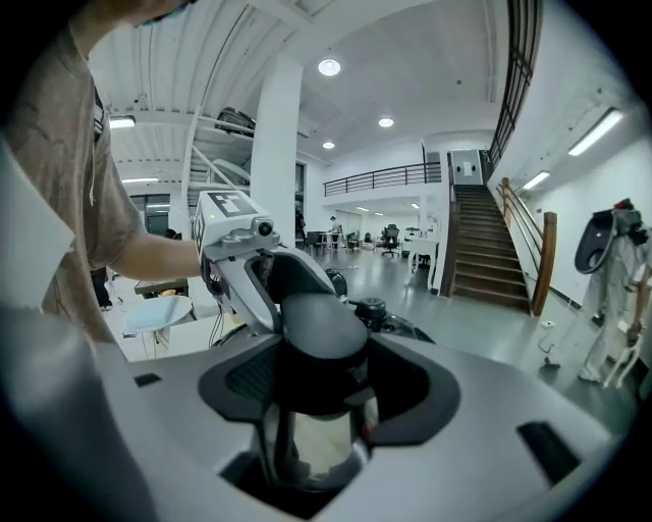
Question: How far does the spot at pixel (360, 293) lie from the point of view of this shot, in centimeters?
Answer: 214.3 centimeters

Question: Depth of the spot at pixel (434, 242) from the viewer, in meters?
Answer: 1.981 meters

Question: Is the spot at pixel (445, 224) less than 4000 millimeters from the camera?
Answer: yes

